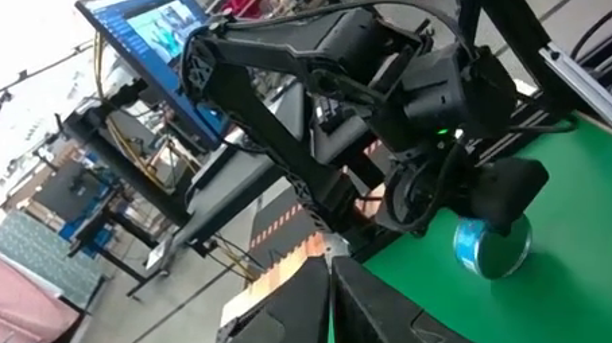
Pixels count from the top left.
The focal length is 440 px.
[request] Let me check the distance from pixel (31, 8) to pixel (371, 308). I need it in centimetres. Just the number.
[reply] 454.6
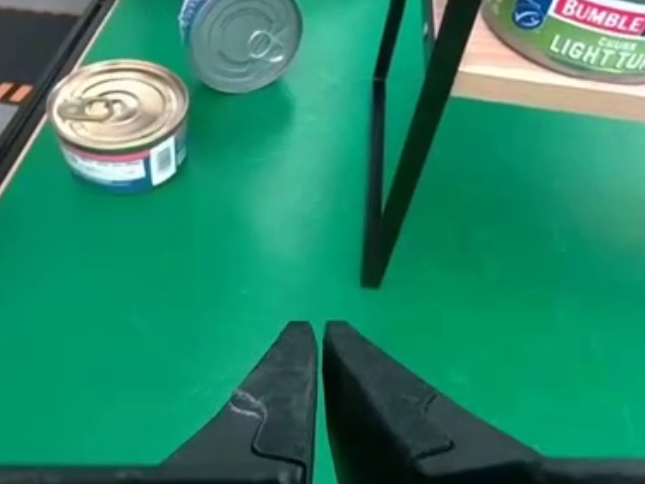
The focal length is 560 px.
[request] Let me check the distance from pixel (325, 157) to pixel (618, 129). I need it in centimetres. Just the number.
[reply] 23.4
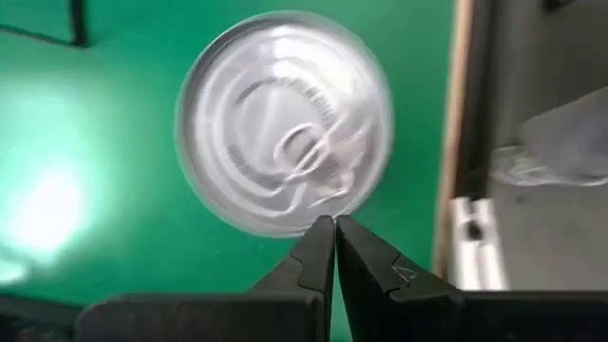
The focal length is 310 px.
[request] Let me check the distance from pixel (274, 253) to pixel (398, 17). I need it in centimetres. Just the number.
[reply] 15.1
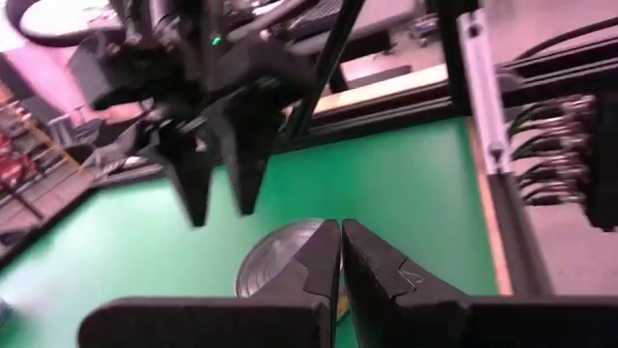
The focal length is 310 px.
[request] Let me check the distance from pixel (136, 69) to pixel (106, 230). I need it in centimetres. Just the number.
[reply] 36.6
